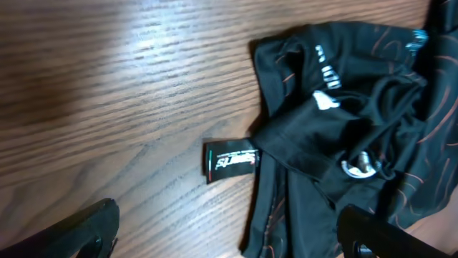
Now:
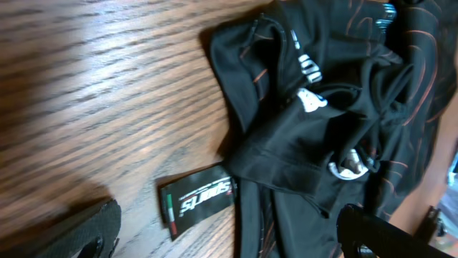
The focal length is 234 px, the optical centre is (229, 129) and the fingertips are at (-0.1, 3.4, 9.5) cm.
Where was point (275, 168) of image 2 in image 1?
[291, 151]
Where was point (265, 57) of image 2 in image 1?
[294, 65]
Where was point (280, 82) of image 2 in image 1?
[304, 85]
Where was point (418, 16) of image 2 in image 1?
[447, 44]
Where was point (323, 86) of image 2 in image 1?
[338, 92]
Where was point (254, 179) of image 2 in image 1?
[272, 154]
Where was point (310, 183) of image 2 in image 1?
[319, 170]
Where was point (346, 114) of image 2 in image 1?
[361, 119]
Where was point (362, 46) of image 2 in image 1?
[383, 65]
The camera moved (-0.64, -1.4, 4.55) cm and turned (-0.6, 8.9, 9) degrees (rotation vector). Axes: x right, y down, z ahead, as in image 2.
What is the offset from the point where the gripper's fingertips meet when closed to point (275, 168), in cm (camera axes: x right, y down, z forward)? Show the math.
Match in image 1: (291, 151)
Lens distortion: small
With the camera's turn undone = (291, 151) rotated by (0.6, -8.9, -9) degrees = (256, 141)
Shift in y = 141 - 168 = -27 px
Pixels from centre = 141 - 129 = 12 px
Depth = (focal length · move down - pixels from centre · move ahead) / shift = (234 · (-1.4) - 12 · 4.55) / (-27) = (-327.6 - 54.6) / (-27) = -382.2 / (-27) = 14.2 cm
Right of the camera = (x - centre x) · depth / focal length = (275 - 229) · 14.2 / 234 = 2.8 cm
Down from the camera = (y - centre y) · depth / focal length = (168 - 129) · 14.2 / 234 = 2.4 cm
Offset = (right, down, depth) - fingertips = (2.8, 2.4, 14.2) - (-0.1, 3.4, 9.5) = (2.9, -1.0, 4.7) cm
Between the fingers? no
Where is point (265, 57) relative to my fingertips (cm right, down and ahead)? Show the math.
Match in image 1: (294, 65)
Lens distortion: small
With the camera's turn undone = (294, 65) rotated by (0.6, -8.9, -9) degrees = (246, 58)
Shift in x = 246 - 265 = -19 px
Pixels from centre = 246 - 229 = 17 px
Depth = (focal length · move right - pixels from centre · move ahead) / shift = (234 · (-0.64) - 17 · 4.55) / (-19) = (-149.76 - 77.35) / (-19) = -227.11 / (-19) = 12.0 cm
Right of the camera = (x - centre x) · depth / focal length = (265 - 229) · 12.0 / 234 = 1.8 cm
Down from the camera = (y - centre y) · depth / focal length = (57 - 129) · 12.0 / 234 = -3.7 cm
Offset = (right, down, depth) - fingertips = (1.8, -3.7, 12.0) - (-0.1, 3.4, 9.5) = (1.9, -7.1, 2.5) cm
Between the fingers? no
